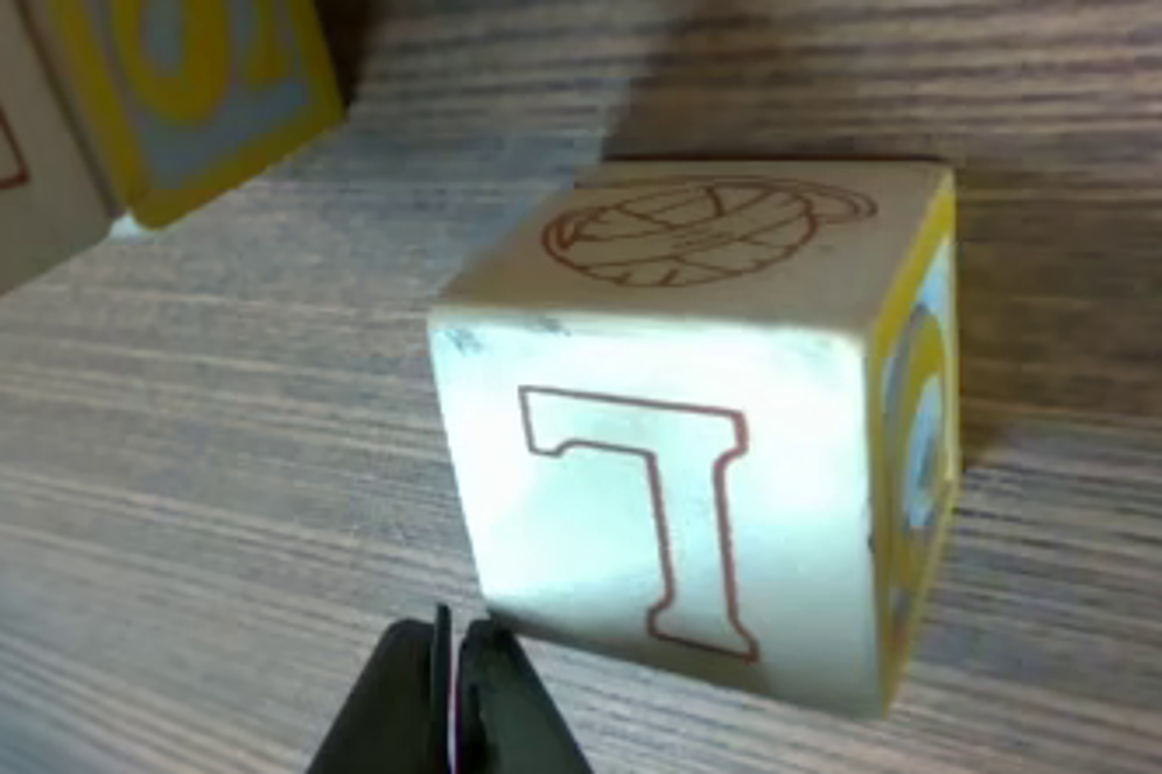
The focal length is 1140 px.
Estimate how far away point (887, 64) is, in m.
0.085
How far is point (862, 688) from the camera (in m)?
0.073
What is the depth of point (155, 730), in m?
0.197
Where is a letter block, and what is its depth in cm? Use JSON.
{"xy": [691, 344], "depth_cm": 6.9}
